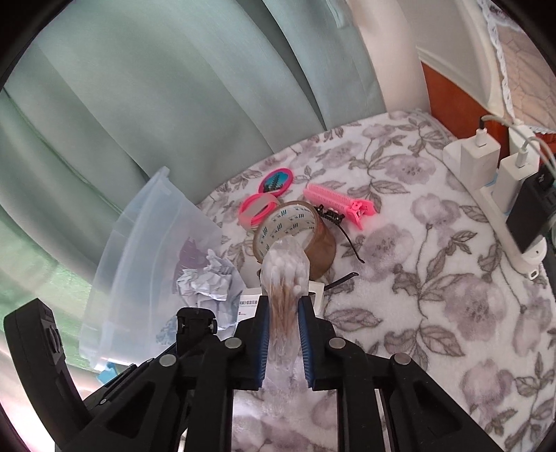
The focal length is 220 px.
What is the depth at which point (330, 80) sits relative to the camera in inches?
11.36

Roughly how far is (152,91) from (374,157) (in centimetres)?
37.6

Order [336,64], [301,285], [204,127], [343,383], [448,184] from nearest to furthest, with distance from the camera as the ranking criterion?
1. [343,383]
2. [301,285]
3. [448,184]
4. [336,64]
5. [204,127]

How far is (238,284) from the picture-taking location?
0.26 m

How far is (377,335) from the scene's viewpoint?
0.17 m

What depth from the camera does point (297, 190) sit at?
342 mm

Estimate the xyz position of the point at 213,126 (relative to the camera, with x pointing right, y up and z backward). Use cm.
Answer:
(-11.8, 18.7, -35.7)

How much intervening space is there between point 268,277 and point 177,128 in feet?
1.15

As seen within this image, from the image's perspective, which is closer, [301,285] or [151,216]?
[301,285]

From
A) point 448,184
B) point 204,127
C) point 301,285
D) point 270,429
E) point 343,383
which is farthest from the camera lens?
point 204,127

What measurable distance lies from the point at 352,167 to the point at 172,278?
0.30 metres

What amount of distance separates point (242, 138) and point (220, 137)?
1.64 inches

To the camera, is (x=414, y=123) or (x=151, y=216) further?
(x=414, y=123)

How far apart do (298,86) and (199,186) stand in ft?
1.02

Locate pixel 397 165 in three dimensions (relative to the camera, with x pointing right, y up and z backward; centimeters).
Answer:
(16.7, 8.8, -26.1)

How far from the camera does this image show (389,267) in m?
0.20

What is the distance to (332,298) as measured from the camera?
21.5 cm

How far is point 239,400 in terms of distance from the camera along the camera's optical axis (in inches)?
7.52

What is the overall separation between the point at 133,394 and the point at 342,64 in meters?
0.42

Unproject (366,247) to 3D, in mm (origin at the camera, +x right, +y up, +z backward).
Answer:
(99, -23, -226)

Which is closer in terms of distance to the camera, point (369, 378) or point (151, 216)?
point (369, 378)

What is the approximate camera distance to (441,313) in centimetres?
14.2

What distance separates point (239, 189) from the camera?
0.45 m
